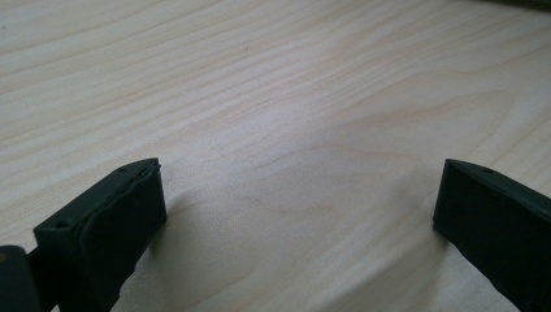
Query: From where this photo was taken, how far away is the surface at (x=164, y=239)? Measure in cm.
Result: Close to 9.4 centimeters.
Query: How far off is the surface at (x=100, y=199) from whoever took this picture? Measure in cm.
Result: Close to 6.4 centimeters.
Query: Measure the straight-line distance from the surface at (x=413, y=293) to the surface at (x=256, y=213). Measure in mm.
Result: It's about 55 millimeters.
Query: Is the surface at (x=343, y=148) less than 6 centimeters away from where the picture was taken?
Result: No
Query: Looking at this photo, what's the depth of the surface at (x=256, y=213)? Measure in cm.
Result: About 9.7 centimeters from the camera.
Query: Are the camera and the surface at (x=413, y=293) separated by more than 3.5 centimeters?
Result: Yes
